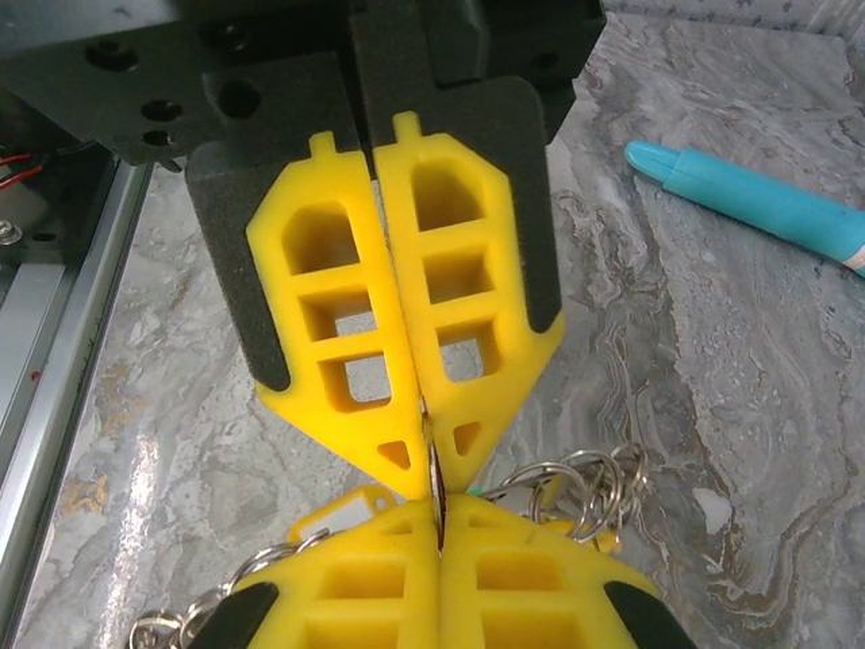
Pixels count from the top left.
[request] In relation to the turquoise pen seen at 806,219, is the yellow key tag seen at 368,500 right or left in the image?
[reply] left
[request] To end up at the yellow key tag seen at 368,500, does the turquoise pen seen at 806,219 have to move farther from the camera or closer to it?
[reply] closer
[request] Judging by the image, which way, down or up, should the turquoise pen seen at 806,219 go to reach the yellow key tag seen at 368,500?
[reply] down
